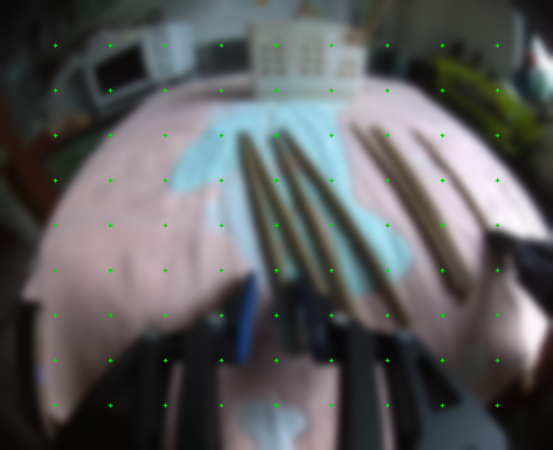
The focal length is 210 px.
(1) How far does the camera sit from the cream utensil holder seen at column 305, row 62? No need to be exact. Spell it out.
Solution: Twenty-six centimetres
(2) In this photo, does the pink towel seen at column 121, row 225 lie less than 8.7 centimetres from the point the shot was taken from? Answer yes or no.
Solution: No
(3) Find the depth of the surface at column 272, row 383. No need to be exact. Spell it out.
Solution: Nine centimetres
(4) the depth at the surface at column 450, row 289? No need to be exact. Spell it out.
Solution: Eleven centimetres
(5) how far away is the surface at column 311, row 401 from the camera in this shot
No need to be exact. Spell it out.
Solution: Eight centimetres
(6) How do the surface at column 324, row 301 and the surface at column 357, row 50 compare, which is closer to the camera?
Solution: The surface at column 324, row 301
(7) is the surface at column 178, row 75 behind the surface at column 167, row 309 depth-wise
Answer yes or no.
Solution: Yes
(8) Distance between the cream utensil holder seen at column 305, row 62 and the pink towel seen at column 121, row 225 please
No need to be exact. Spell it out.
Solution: Thirty-three centimetres
